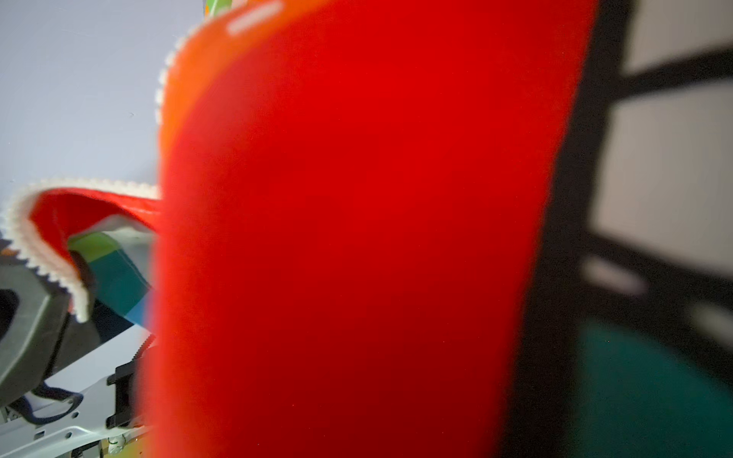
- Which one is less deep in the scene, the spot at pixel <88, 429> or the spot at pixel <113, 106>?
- The spot at pixel <88, 429>.
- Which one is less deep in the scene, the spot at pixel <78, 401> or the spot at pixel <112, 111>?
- The spot at pixel <78, 401>.
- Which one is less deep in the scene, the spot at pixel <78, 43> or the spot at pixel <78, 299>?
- The spot at pixel <78, 299>.
